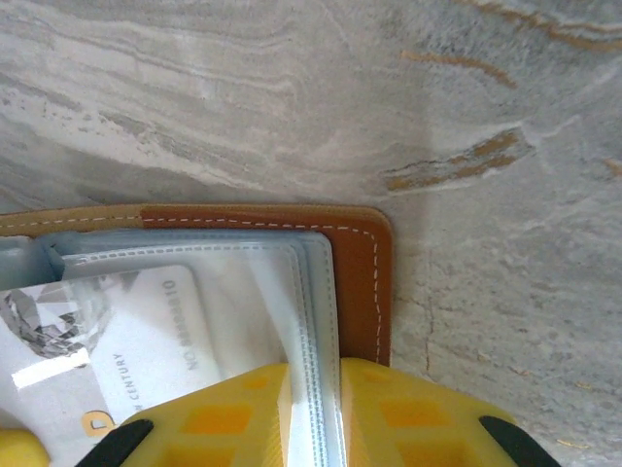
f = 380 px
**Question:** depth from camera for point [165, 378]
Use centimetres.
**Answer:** 9.4 centimetres

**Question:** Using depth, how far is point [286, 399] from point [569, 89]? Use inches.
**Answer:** 3.0 inches

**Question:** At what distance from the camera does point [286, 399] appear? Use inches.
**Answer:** 3.2 inches

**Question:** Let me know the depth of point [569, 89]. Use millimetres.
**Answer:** 55 millimetres

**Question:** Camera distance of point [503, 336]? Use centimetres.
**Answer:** 7.6 centimetres

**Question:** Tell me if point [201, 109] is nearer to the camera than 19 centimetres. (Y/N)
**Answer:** Y

